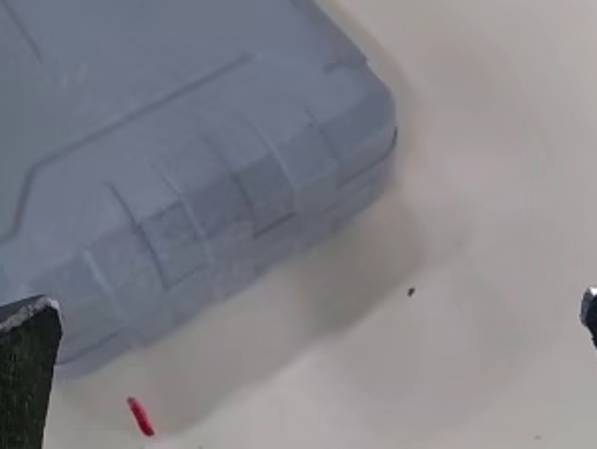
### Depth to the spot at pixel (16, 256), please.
0.18 metres

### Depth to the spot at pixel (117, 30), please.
0.21 metres

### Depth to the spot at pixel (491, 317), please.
0.21 metres

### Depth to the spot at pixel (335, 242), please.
0.22 metres

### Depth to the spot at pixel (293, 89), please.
0.20 metres

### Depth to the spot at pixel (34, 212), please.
0.18 metres

